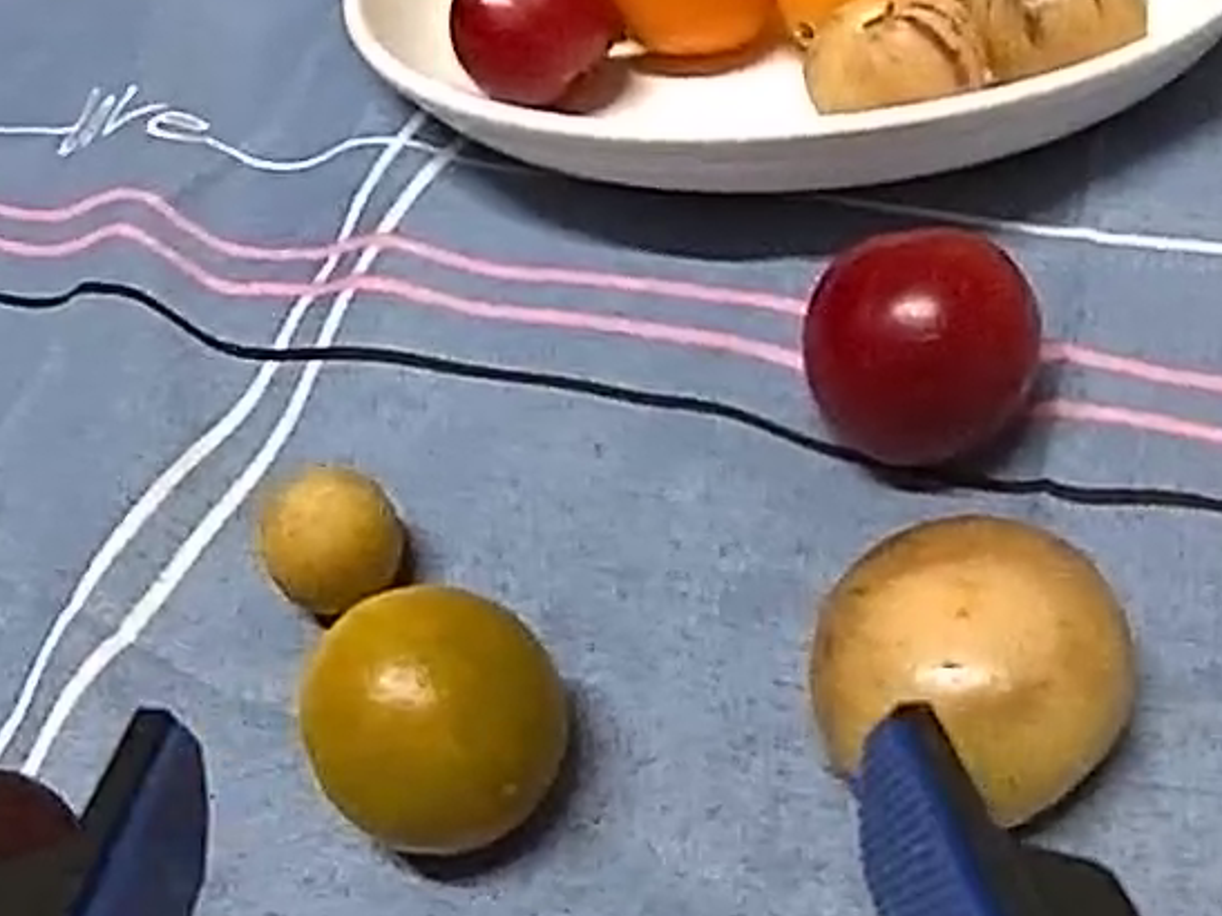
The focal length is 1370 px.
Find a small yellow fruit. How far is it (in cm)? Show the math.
Pixel: (329, 528)
Opposite edges: (265, 571), (391, 504)
Apparent size = √((391 - 265)² + (571 - 504)²) = 143 px
True size ≈ 2.5 cm
Distance = focal length × true size / apparent size = 1370 × 2.5 / 143 = 24.0 cm
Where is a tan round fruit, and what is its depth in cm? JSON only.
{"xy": [975, 619], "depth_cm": 17.4}
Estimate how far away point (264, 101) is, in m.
0.392
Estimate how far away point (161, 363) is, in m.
0.306
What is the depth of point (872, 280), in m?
0.225
